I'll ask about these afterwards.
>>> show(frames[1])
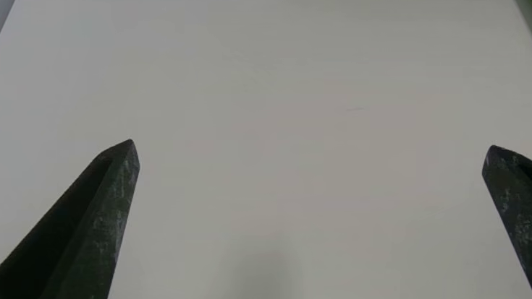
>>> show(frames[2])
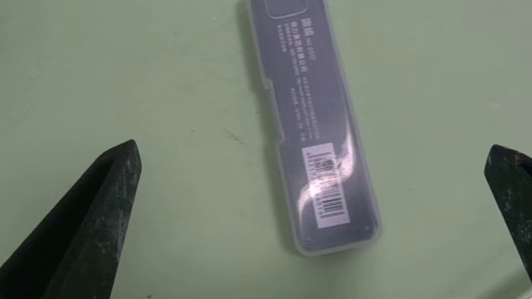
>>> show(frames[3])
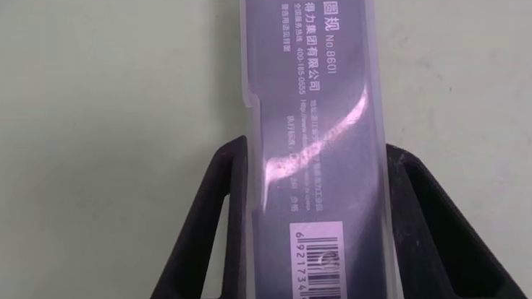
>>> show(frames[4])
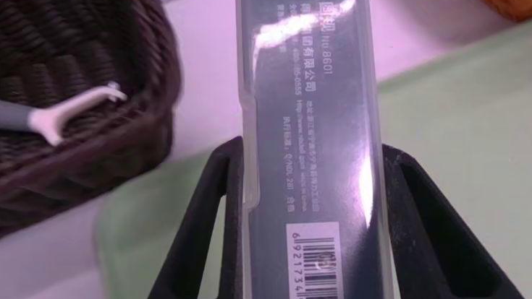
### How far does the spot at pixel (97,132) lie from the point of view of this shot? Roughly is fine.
0.23 meters

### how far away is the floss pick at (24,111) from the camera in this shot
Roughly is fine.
0.33 meters

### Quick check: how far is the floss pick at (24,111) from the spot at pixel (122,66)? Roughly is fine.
0.08 meters

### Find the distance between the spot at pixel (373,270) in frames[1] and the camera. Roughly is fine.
0.25 meters

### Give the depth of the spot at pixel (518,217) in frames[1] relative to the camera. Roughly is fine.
0.11 meters

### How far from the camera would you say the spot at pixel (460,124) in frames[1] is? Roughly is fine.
0.30 meters

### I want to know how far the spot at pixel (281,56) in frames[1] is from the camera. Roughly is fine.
0.35 meters

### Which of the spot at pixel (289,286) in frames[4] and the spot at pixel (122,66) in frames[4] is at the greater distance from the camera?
The spot at pixel (122,66) in frames[4]

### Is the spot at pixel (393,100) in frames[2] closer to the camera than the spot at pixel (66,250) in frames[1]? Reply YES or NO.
NO

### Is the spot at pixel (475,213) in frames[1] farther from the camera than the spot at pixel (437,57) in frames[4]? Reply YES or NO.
NO

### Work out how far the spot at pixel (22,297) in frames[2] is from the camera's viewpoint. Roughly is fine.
0.08 meters

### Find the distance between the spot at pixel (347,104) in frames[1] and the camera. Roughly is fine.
0.32 meters

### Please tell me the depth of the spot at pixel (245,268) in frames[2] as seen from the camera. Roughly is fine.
0.20 meters

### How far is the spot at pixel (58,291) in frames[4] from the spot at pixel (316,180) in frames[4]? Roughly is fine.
0.22 meters

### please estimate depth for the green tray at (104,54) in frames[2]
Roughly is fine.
0.23 meters

